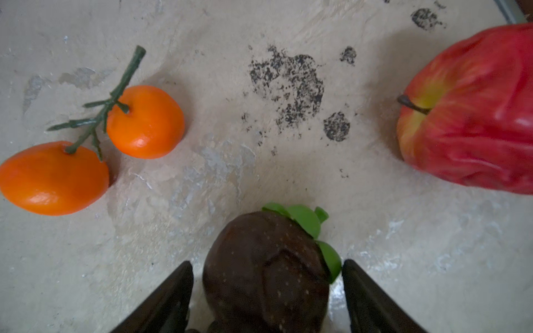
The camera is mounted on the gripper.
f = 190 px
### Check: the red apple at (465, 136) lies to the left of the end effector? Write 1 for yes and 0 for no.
0

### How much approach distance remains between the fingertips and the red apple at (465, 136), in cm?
approx. 1.4cm

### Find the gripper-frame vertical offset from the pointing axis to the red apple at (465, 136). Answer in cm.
up: 6.2cm

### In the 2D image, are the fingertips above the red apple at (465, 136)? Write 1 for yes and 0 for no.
0

